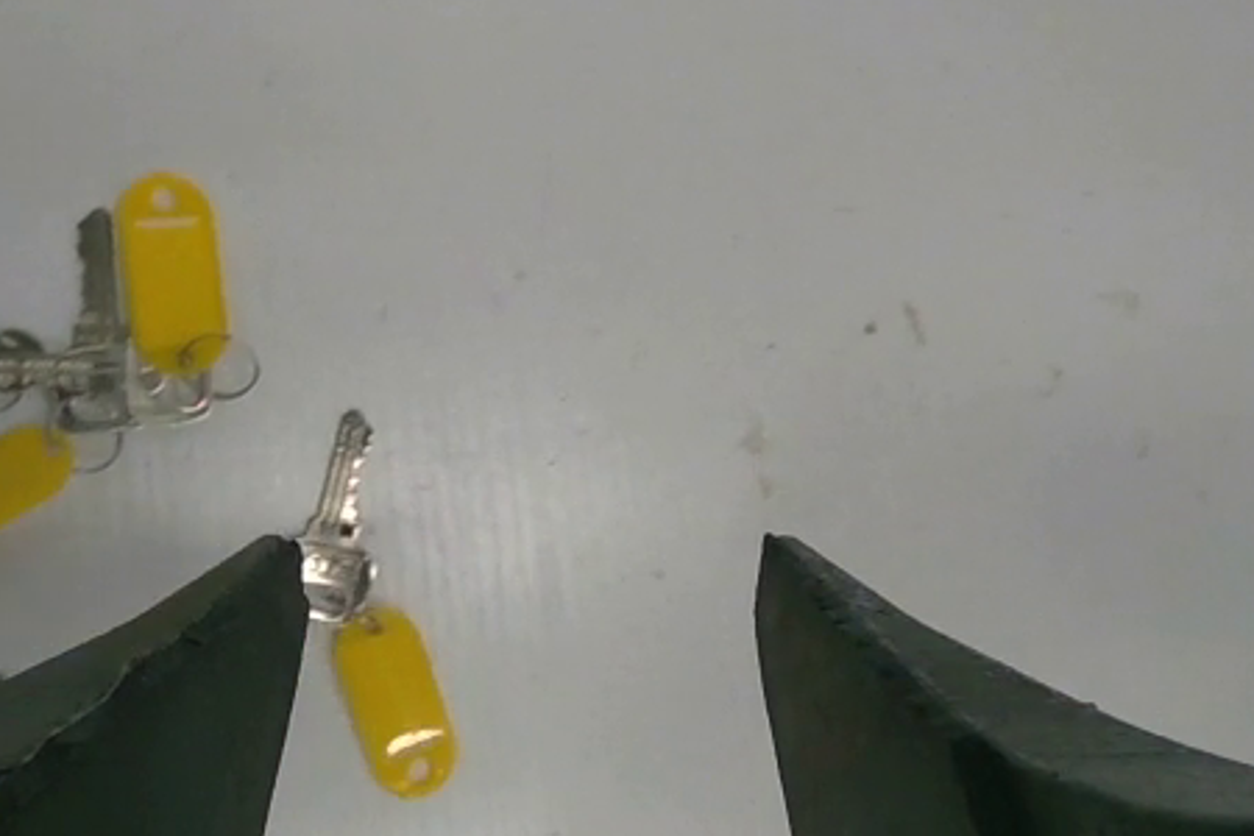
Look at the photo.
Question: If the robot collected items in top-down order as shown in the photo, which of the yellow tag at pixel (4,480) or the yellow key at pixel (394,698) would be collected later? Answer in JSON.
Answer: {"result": "the yellow key"}

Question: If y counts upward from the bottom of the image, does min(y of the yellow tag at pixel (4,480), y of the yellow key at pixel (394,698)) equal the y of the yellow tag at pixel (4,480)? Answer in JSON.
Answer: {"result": "no"}

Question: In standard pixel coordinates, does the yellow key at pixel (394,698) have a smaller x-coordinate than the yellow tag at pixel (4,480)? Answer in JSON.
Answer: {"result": "no"}

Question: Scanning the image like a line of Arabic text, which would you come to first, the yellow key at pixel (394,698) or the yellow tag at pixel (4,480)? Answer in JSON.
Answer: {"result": "the yellow key"}

